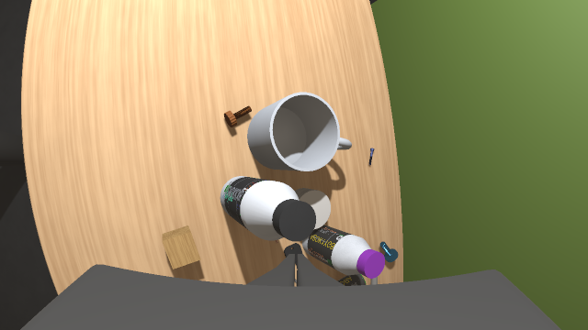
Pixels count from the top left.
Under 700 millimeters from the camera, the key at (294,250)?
yes
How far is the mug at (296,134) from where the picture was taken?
360 millimeters
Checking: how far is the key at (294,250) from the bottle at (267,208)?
172 millimeters
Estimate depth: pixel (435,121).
713 millimeters
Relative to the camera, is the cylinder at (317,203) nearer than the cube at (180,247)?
no
